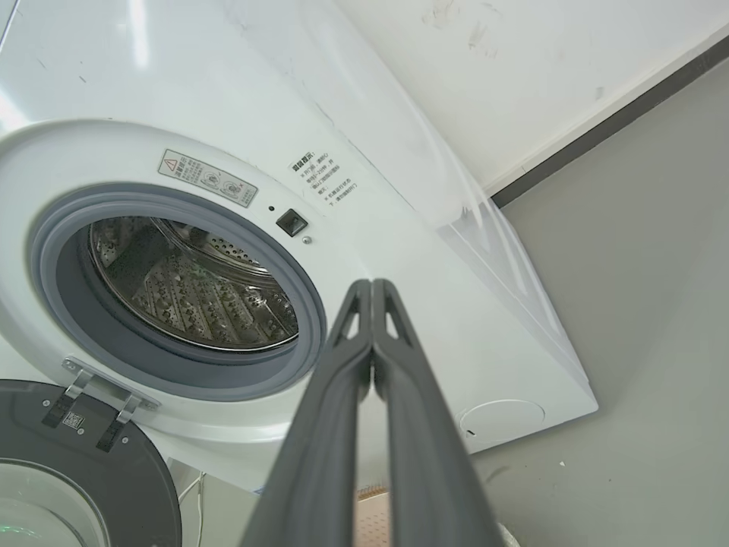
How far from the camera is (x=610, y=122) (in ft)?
2.620

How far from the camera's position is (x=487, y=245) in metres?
0.484

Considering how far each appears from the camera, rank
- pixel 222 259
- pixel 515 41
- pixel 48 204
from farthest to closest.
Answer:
pixel 222 259 > pixel 515 41 > pixel 48 204

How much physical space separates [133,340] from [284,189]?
37.4 cm

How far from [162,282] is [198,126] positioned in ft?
1.871

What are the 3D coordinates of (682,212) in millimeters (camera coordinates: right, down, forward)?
(525, -101, 599)

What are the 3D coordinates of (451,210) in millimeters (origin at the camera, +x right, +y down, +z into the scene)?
(100, -74, 431)

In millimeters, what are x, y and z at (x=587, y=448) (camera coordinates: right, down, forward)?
(298, 234, 492)

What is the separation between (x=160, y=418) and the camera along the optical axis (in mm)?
576

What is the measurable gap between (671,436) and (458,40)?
0.748m

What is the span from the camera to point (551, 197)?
2.787 feet

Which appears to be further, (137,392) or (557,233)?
(557,233)

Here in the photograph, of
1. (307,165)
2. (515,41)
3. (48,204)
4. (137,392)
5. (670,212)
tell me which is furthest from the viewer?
(515,41)

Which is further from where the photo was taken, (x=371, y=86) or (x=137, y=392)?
(x=137, y=392)

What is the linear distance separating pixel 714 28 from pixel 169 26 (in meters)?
0.975

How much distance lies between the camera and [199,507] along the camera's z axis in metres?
1.072

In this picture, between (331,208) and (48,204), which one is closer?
(331,208)

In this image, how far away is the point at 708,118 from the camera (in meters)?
0.667

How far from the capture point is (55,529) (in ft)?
1.453

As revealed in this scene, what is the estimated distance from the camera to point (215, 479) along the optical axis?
43.23 inches

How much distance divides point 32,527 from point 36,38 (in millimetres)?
533

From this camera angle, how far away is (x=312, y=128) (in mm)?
271

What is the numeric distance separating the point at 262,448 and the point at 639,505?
1.655ft
